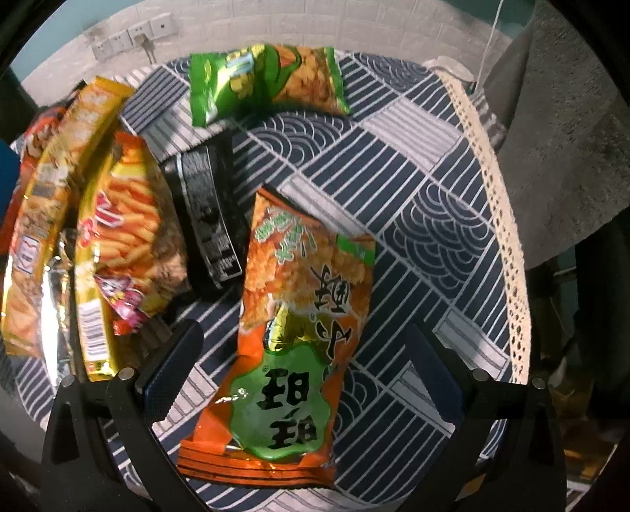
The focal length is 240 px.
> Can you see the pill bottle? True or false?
False
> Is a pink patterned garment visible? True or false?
False
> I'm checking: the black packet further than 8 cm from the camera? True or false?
True
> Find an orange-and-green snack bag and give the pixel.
(299, 339)
